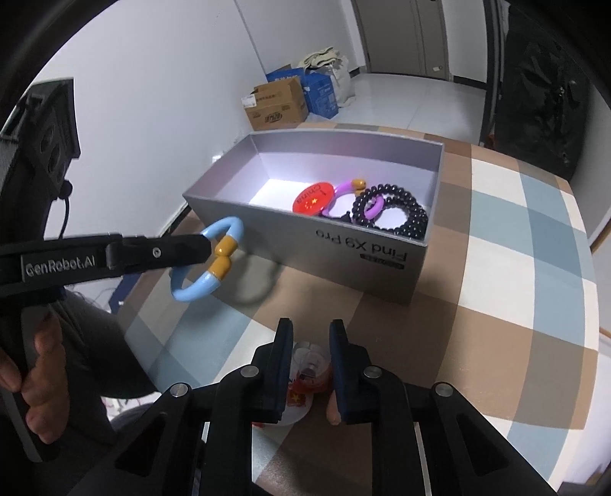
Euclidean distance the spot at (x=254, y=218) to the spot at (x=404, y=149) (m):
0.117
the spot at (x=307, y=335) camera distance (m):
0.146
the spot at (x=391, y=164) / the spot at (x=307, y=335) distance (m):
0.140
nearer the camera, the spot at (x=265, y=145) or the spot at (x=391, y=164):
spot at (x=391, y=164)
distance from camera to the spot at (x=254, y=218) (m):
0.140
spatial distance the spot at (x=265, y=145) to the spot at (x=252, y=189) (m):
0.049
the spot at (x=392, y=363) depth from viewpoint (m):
0.123
